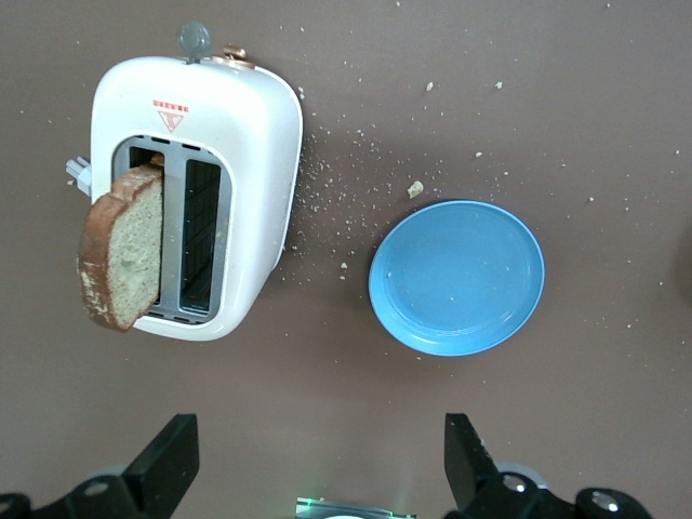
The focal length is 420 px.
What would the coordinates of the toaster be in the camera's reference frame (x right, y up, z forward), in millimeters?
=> (-87, 99, 284)
